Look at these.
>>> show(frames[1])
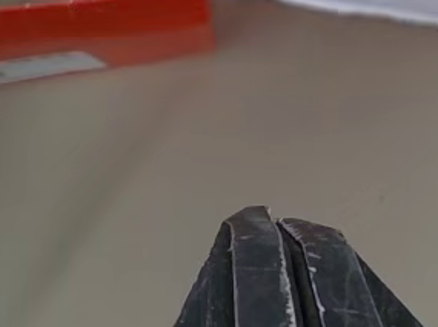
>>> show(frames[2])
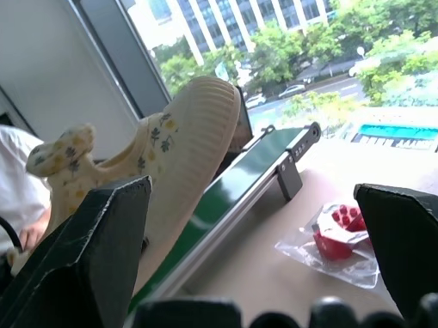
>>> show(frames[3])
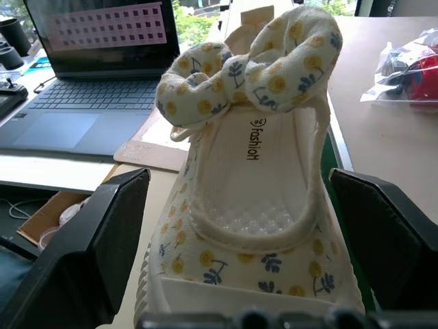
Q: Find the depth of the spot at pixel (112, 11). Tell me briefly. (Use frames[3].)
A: About 0.466 m from the camera.
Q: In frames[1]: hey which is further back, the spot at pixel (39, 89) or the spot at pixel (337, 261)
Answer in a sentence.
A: The spot at pixel (39, 89) lies farther out.
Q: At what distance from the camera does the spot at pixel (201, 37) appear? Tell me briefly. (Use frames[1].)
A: Somewhere near 0.180 m.
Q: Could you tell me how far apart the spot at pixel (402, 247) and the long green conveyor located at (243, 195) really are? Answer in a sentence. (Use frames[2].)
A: I get 0.408 m.
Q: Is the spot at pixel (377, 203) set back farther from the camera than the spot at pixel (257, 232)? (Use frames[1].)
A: yes
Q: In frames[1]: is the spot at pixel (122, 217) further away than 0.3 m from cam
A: no
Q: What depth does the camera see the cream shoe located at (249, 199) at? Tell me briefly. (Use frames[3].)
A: About 0.100 m from the camera.
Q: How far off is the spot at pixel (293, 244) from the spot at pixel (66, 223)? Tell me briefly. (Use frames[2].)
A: 0.393 m or so.
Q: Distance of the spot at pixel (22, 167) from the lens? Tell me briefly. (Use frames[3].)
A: Roughly 0.383 m.
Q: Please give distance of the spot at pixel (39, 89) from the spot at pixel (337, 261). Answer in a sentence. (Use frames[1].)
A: I get 0.153 m.
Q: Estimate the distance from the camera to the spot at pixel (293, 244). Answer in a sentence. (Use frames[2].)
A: It's roughly 0.432 m from the lens.
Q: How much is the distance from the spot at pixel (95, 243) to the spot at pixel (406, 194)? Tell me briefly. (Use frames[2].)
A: Estimated: 0.068 m.
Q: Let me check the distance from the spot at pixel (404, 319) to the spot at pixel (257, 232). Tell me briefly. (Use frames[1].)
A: 0.021 m
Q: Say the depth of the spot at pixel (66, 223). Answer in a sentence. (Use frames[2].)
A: Its depth is about 0.071 m.
